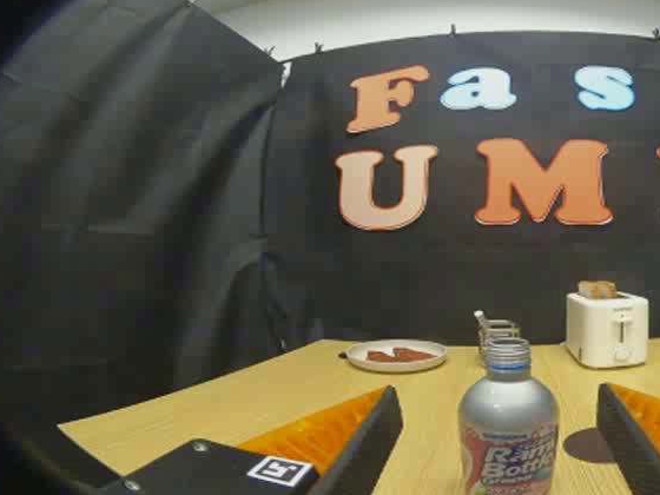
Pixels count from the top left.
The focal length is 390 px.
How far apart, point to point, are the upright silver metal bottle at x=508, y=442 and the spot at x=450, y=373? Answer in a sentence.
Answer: The 3D distance between the upright silver metal bottle at x=508, y=442 and the spot at x=450, y=373 comes to 42.6 centimetres.
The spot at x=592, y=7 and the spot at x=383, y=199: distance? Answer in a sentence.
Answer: The spot at x=592, y=7 and the spot at x=383, y=199 sit about 116.1 centimetres from each other.
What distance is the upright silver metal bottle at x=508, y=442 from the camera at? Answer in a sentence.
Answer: The z-distance from the camera to the upright silver metal bottle at x=508, y=442 is 17.9 centimetres.
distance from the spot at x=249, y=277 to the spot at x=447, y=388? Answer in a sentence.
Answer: The actual distance between the spot at x=249, y=277 and the spot at x=447, y=388 is close to 60.6 centimetres.
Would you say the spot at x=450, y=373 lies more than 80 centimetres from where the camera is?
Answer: No
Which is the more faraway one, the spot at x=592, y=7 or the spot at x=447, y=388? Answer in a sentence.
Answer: Comparing the spot at x=447, y=388 and the spot at x=592, y=7, the more distant object is the spot at x=592, y=7.
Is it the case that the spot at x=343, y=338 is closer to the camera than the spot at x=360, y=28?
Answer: Yes
